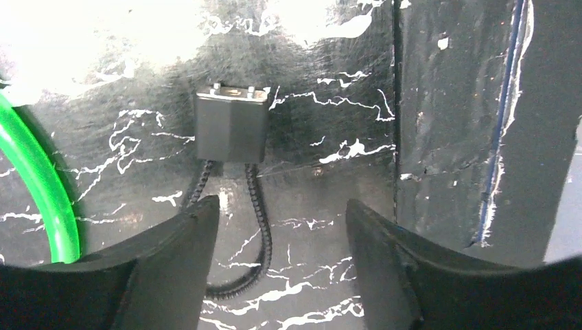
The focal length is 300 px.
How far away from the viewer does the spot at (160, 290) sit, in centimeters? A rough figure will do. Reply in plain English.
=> The z-distance from the camera to the spot at (160, 290) is 8 cm.
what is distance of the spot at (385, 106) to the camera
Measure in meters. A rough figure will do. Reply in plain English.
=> The spot at (385, 106) appears at a camera distance of 0.16 m.
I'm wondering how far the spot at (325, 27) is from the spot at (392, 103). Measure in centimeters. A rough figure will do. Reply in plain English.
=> The spot at (392, 103) and the spot at (325, 27) sit about 5 cm from each other.
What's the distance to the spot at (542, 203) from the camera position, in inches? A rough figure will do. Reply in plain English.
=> The range from the camera to the spot at (542, 203) is 8 in.
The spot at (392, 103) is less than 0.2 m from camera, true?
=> yes
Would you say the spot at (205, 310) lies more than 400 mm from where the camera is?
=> no
